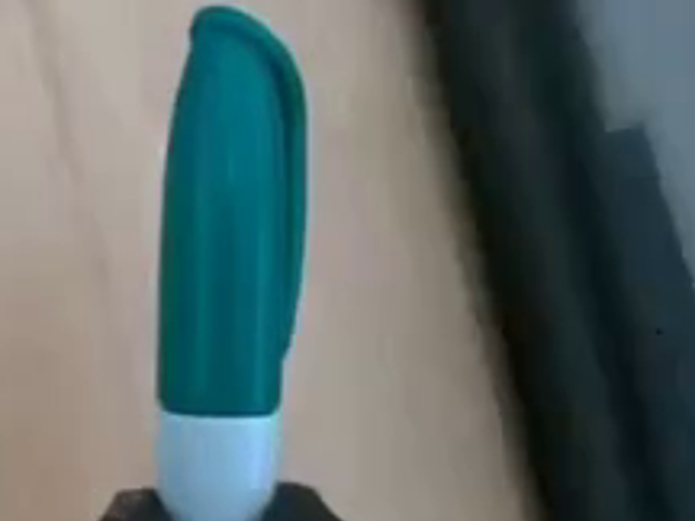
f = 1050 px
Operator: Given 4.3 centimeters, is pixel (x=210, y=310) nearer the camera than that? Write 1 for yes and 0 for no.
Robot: 0
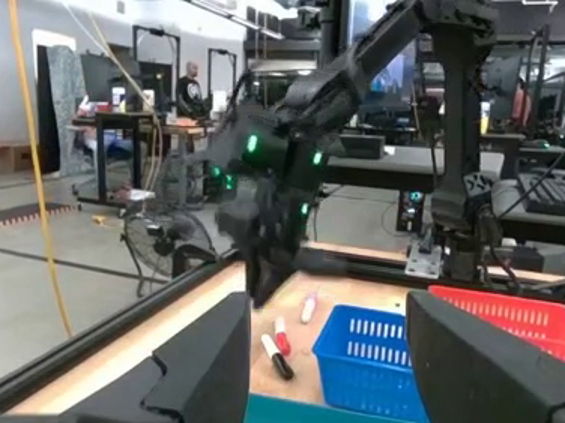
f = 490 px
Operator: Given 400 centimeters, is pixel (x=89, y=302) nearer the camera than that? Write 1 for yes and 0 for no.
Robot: 1
